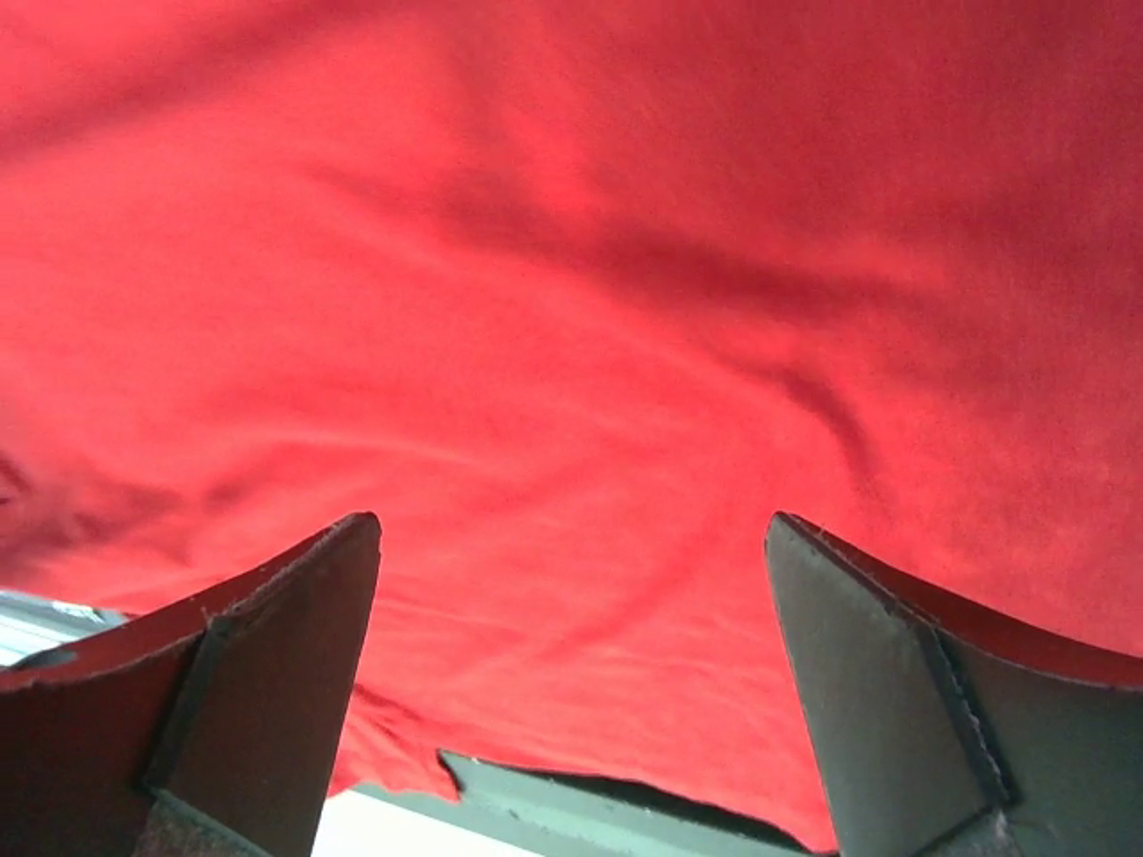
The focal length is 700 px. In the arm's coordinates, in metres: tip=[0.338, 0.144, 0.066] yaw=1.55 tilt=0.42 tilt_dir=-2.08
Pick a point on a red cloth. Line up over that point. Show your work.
Red cloth: at (568, 286)
Going straight down, the gripper lands at: (648, 384)
Gap right in the image ~ -0.023 m
Gap up in the image ~ 0.027 m
Image right, in the arm's axes = (cos(yaw), sin(yaw)) = (cos(1.55), sin(1.55)) = (0.021, 1.000)
Image up, in the arm's axes = (-sin(yaw), cos(yaw)) = (-1.000, 0.021)
Move = gap right * image right + gap up * image up = -0.023 * (0.021, 1.000) + 0.027 * (-1.000, 0.021) = (-0.027, -0.022) m
Target = tip + move = (0.338, 0.144) + (-0.027, -0.022) = (0.311, 0.122) m
Distance to move = sqrt((-0.027)**2 + (-0.022)**2) = 0.035 m
Lined up before the move (within 0.02 m)? 0.035 >= 0.02, so no
